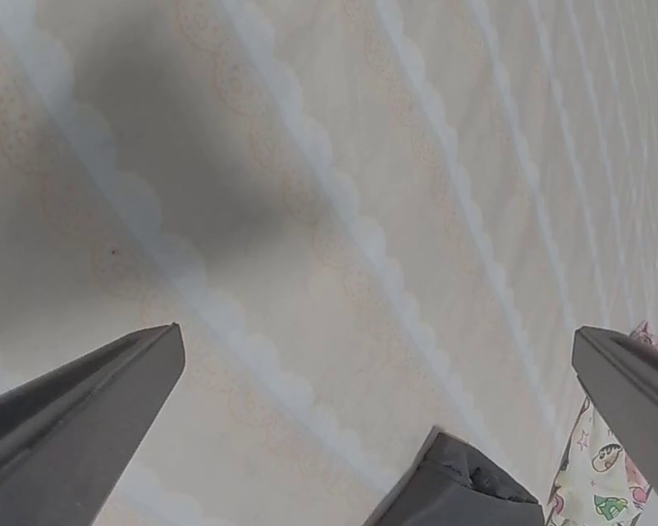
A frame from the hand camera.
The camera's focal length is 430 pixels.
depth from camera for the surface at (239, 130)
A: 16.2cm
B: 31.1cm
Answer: A
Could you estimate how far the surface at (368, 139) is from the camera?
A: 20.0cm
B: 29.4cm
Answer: A
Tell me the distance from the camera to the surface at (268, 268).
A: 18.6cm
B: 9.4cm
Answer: A
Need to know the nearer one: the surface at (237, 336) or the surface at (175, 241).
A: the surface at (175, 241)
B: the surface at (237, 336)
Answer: A
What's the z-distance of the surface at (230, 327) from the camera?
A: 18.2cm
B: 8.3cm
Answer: A
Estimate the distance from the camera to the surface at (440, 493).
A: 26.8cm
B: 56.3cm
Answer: A
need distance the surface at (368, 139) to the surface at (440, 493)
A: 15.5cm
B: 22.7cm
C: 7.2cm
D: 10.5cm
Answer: B
